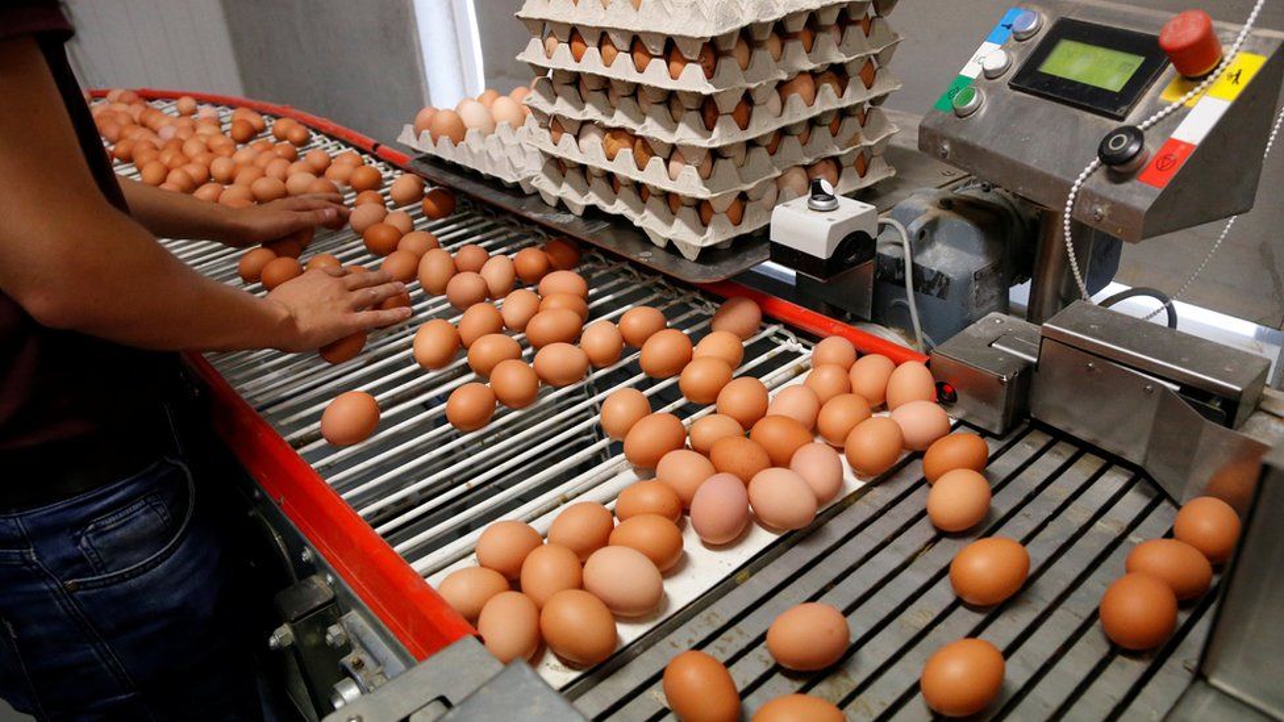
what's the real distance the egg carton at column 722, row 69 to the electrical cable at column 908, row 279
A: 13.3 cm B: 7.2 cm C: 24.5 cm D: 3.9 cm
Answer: C
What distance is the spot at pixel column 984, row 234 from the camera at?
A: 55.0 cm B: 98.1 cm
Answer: B
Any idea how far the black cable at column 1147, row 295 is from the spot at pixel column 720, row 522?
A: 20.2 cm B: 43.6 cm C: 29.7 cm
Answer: B
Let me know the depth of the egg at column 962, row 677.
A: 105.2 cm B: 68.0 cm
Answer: B
